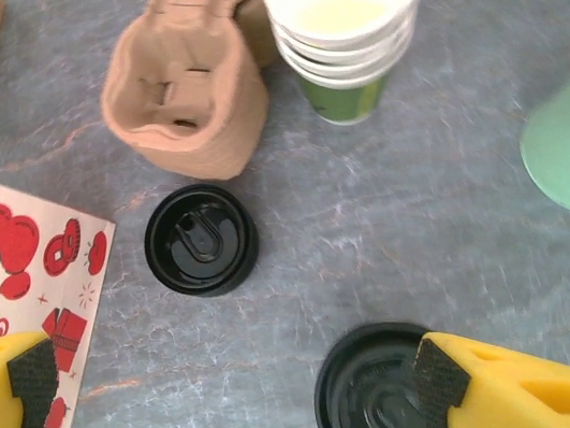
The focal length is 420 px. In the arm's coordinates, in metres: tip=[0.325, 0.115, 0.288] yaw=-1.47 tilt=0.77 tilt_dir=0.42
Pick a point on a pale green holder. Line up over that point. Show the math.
Pale green holder: at (546, 138)
Spot straight below the gripper: (329, 319)
Error right in the picture ~ 0.165 m
Error up in the picture ~ 0.126 m
Picture right, in the arm's axes = (cos(yaw), sin(yaw)) = (cos(-1.47), sin(-1.47)) = (0.101, -0.995)
Picture up, in the arm's axes = (-sin(yaw), cos(yaw)) = (0.995, 0.101)
Move = error right * picture right + error up * picture up = 0.165 * (0.101, -0.995) + 0.126 * (0.995, 0.101) = (0.142, -0.151) m
Goal = tip + move = (0.325, 0.115) + (0.142, -0.151) = (0.467, -0.036) m
Length of the move = sqrt(0.142**2 + (-0.151)**2) = 0.207 m
Lined up before the move (within 0.02 m)? 0.207 >= 0.02, so no
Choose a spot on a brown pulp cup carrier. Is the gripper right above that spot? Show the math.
Brown pulp cup carrier: at (184, 99)
Spot straight below the gripper: (329, 319)
Error right in the picture ~ -0.098 m
Error up in the picture ~ 0.172 m
Picture right, in the arm's axes = (cos(yaw), sin(yaw)) = (cos(-1.47), sin(-1.47)) = (0.101, -0.995)
Picture up, in the arm's axes = (-sin(yaw), cos(yaw)) = (0.995, 0.101)
Move = error right * picture right + error up * picture up = -0.098 * (0.101, -0.995) + 0.172 * (0.995, 0.101) = (0.161, 0.115) m
Goal = tip + move = (0.325, 0.115) + (0.161, 0.115) = (0.486, 0.230) m
Length of the move = sqrt(0.161**2 + 0.115**2) = 0.198 m
Lined up (within 0.02 m)? 0.198 >= 0.02, so no
